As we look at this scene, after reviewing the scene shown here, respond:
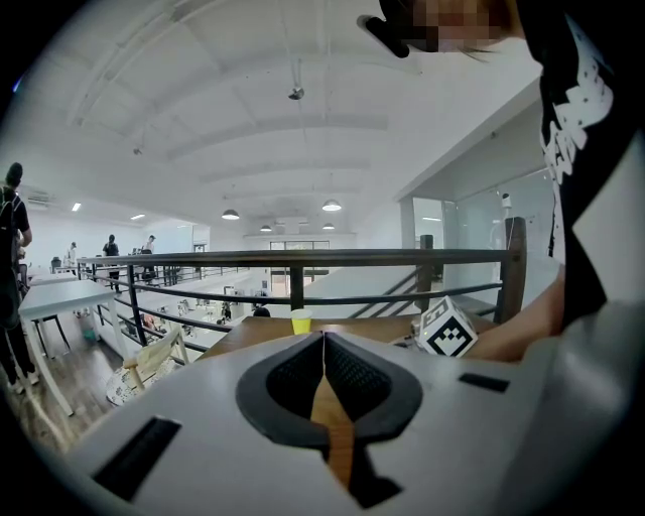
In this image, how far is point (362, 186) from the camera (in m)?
4.400

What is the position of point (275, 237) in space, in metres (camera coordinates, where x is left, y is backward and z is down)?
(1.978, -6.514, -0.876)

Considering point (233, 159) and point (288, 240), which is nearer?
point (233, 159)

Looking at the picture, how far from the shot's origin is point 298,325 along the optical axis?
45.9 centimetres

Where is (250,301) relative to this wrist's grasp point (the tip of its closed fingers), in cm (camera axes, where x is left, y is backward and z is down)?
(36.5, -60.8, 17.5)

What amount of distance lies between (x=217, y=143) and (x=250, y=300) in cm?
404.0

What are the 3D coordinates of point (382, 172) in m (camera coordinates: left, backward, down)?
(-1.455, -3.164, -1.988)

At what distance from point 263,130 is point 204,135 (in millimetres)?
1383

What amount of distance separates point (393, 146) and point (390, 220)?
62.68 inches

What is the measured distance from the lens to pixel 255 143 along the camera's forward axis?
292.2 cm

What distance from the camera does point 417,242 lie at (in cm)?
312.8

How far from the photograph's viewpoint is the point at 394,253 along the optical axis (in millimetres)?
652

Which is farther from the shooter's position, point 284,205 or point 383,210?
point 284,205

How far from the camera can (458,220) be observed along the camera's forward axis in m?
2.924

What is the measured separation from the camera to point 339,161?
143.65 inches

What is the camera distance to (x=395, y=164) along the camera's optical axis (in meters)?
2.546

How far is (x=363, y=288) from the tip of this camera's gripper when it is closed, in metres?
2.125

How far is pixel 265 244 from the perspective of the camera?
259.60 inches

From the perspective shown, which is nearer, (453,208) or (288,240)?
(453,208)

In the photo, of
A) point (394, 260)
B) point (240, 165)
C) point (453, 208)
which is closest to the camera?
point (394, 260)

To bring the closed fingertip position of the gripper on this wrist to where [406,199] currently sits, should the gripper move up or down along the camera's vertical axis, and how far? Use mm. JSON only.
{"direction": "up", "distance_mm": 1338}

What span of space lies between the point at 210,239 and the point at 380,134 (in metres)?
5.861

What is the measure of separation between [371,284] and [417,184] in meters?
1.920

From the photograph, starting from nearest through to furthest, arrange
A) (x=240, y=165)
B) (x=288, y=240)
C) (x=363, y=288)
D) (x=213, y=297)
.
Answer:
(x=213, y=297), (x=363, y=288), (x=240, y=165), (x=288, y=240)

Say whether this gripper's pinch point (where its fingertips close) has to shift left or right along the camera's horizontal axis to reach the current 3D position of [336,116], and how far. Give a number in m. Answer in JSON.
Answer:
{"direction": "right", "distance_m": 0.296}

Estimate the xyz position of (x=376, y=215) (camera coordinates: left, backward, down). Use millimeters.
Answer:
(-1536, -3963, -1159)

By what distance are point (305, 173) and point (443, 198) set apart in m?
3.656
